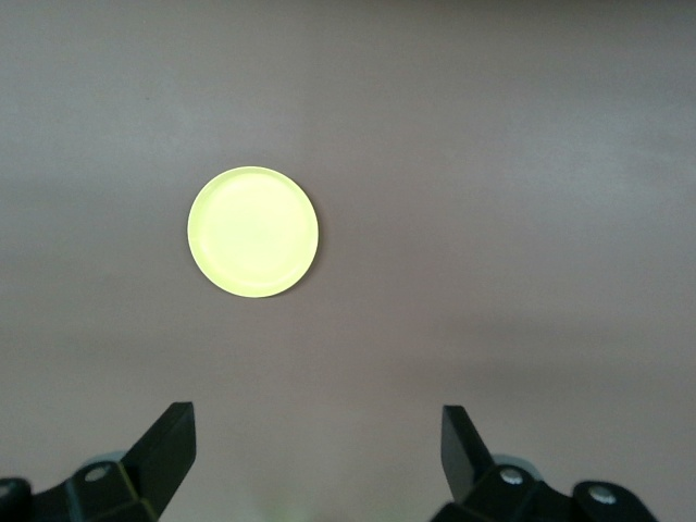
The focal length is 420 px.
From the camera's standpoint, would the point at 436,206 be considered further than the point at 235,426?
No

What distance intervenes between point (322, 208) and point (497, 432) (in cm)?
43.8

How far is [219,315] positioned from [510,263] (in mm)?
439

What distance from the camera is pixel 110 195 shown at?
605mm

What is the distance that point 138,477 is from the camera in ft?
0.370

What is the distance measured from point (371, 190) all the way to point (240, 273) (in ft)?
0.740

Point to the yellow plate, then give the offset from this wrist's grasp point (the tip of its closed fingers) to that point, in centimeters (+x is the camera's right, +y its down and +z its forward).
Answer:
(253,232), offset (-13.0, -10.4, 44.7)

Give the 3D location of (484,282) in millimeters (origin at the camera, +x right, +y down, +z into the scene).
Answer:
(197, 29, 620)

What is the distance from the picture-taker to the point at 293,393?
25.38 inches

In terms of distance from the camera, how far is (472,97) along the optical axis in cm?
58.5

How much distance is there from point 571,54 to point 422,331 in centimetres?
44.1

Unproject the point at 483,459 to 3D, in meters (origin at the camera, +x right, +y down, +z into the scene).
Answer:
(0.036, 0.054, 0.115)

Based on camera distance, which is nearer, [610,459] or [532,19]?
[532,19]

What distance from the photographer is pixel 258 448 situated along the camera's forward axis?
2.156 feet

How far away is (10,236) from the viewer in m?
0.614

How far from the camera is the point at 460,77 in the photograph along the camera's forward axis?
1.907 feet

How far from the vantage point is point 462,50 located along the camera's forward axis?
0.576 meters
